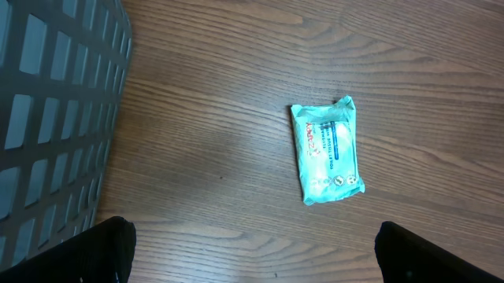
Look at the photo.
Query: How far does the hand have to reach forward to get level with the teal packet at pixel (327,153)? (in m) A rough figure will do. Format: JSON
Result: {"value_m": 0.20}
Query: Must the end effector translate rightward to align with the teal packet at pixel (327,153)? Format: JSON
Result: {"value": true}
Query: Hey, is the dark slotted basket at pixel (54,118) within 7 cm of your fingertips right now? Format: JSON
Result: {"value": false}
